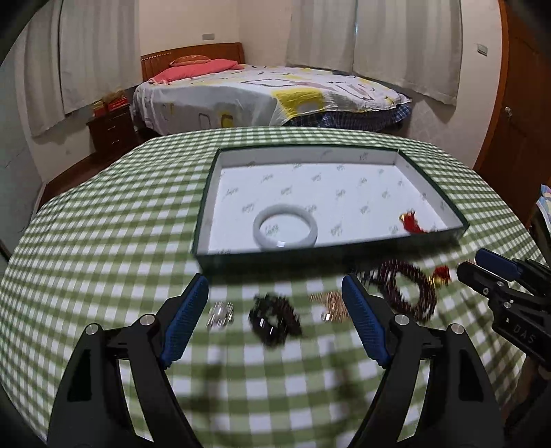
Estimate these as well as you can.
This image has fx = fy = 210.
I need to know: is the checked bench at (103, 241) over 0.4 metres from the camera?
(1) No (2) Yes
(1) No
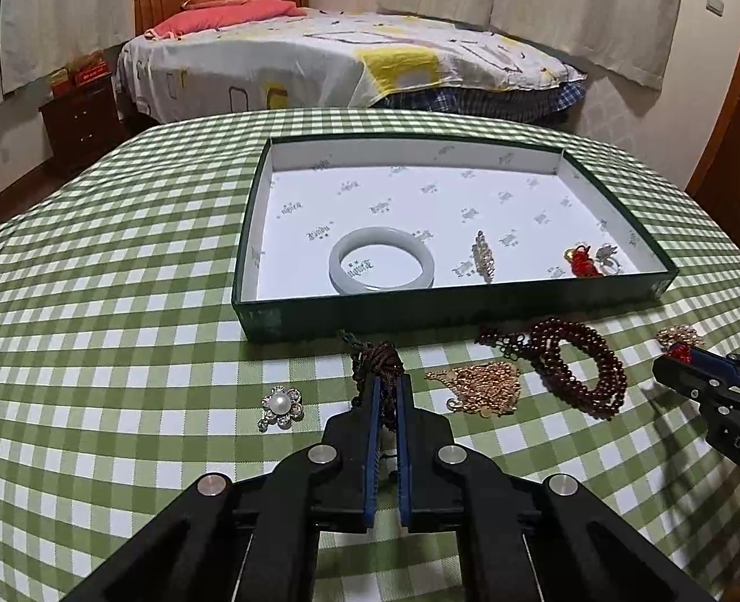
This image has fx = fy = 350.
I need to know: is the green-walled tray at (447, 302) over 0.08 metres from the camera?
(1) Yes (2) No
(1) Yes
